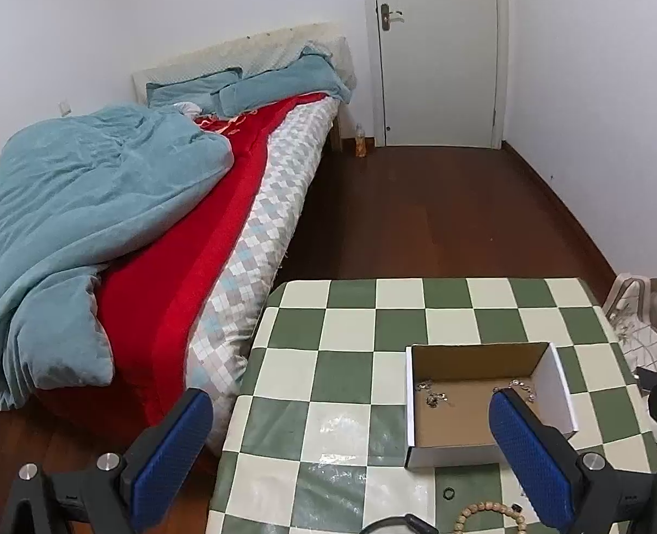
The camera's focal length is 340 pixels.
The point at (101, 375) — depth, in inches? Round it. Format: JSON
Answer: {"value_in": 15}
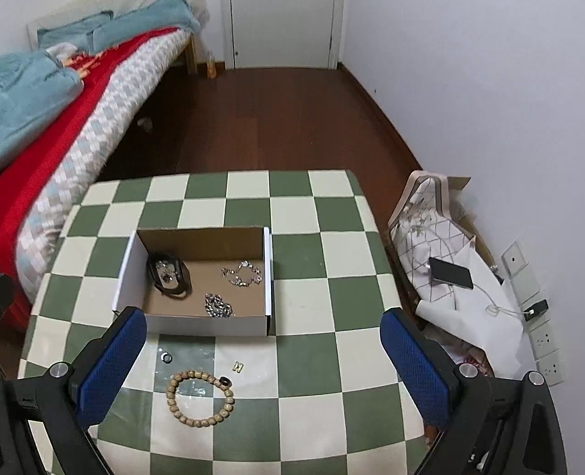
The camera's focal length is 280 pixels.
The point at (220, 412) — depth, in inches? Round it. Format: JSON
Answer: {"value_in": 10}
